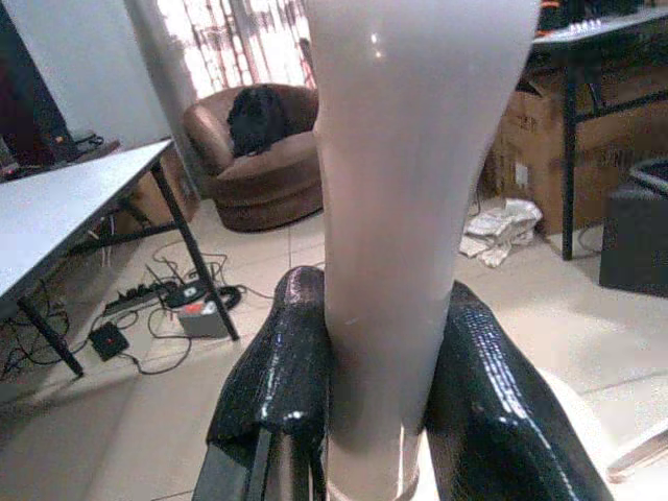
Compute the depth of point 398,354 in camera coordinates. Report lengths in mm.
Around 66mm.
Compute the depth of point 589,27 in camera coordinates. Report lengths in mm.
Around 1073mm.
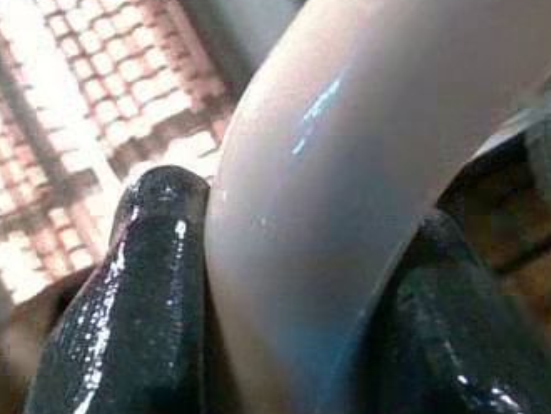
Compute the depth of the white handle located at 424,79 in camera coordinates. Report lengths in mm.
Around 63mm.
Compute the depth of point 264,102 in camera coordinates. Report lengths in mm.
Around 67mm.
